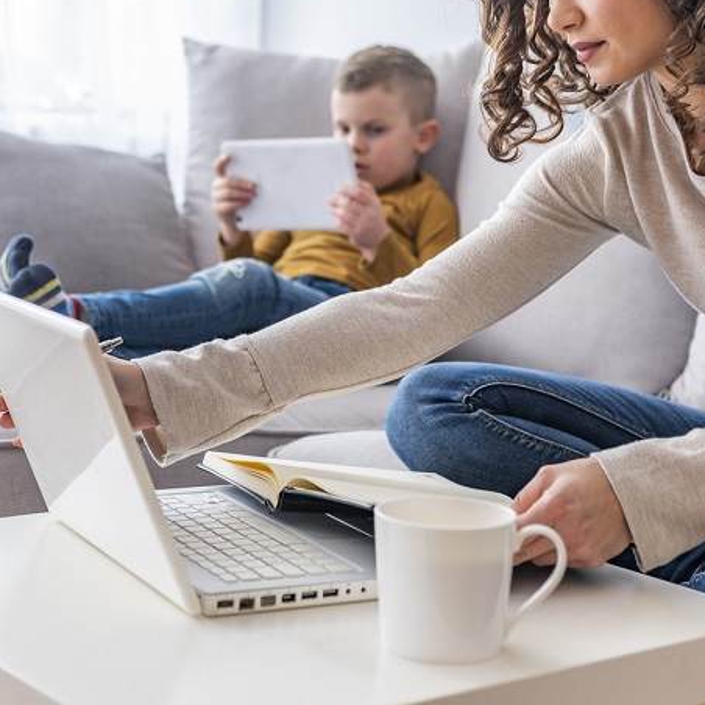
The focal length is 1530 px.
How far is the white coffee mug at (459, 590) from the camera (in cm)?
81.5
